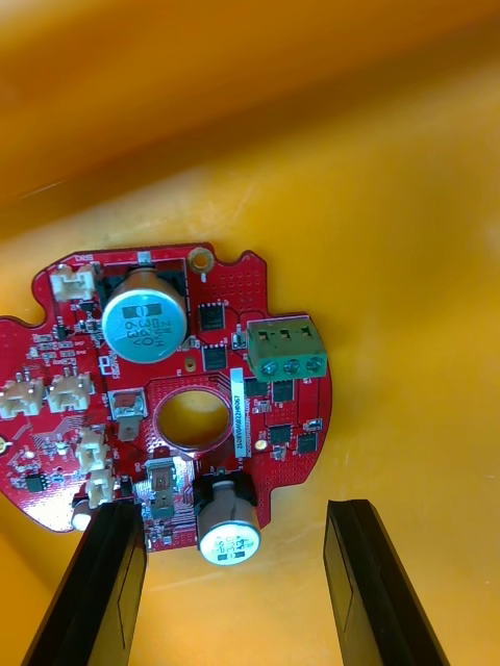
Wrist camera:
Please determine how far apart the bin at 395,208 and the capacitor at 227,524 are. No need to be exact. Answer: ~9 centimeters
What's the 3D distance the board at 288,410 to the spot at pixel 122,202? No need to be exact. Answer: It's about 7 centimeters.
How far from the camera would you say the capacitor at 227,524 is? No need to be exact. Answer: It's roughly 10 centimeters from the lens.
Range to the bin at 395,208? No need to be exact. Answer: Somewhere near 9 centimeters.
